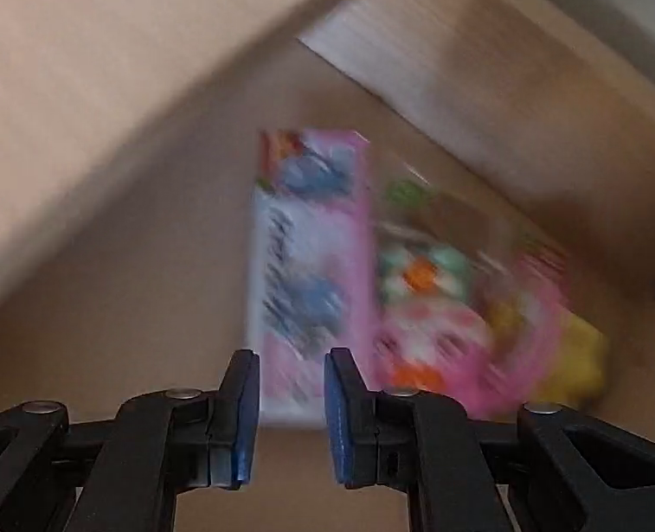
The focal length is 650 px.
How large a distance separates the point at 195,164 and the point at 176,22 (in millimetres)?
125

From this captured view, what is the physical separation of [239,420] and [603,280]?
0.238 m

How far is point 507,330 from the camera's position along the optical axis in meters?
0.230

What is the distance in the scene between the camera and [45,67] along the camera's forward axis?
13.1 cm

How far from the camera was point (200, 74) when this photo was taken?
0.452 feet

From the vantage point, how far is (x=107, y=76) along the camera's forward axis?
133mm

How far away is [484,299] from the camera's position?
239mm

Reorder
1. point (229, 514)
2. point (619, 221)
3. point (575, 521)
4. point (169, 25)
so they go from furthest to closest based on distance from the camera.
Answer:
point (619, 221) > point (229, 514) > point (169, 25) > point (575, 521)

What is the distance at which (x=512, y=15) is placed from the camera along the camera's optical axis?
220 mm

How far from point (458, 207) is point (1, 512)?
0.240 m

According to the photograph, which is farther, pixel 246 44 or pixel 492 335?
pixel 492 335

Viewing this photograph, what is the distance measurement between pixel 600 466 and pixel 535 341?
150 mm

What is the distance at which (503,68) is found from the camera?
24.2cm

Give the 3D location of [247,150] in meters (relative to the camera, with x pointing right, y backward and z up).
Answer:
(-0.033, -0.271, 0.048)

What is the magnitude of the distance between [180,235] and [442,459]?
0.604ft

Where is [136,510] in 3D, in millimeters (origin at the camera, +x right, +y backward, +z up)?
(-21, -69, -28)

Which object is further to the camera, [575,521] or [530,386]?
[530,386]

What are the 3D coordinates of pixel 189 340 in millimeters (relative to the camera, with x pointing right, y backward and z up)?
(-49, -231, -27)

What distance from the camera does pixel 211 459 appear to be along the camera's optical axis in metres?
0.098

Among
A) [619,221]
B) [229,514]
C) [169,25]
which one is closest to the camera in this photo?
[169,25]

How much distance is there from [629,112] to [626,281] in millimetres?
95

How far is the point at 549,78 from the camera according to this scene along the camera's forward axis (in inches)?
9.14

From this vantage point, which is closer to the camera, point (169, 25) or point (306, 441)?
point (169, 25)
